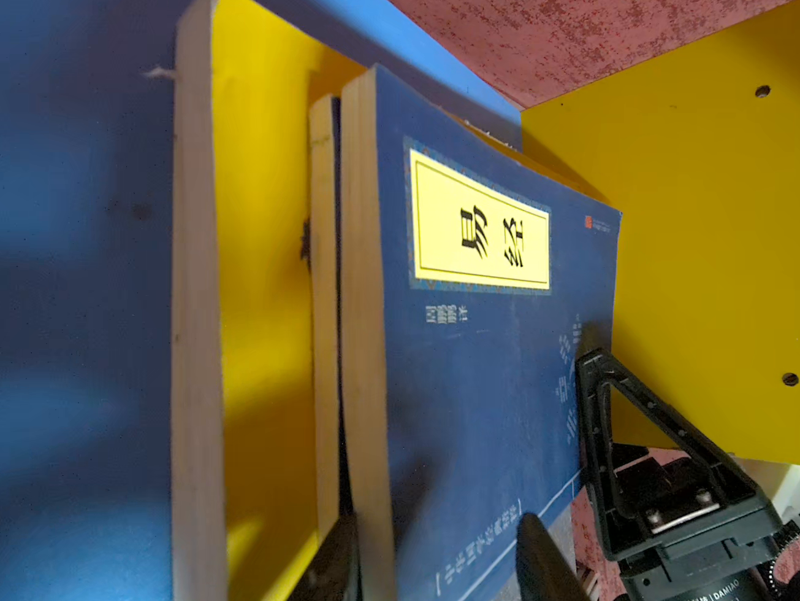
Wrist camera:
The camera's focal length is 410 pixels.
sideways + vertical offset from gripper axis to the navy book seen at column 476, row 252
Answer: Shift 1.3 cm to the right and 4.5 cm up.
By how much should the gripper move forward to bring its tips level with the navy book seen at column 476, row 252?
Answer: Estimated 5.4 cm.
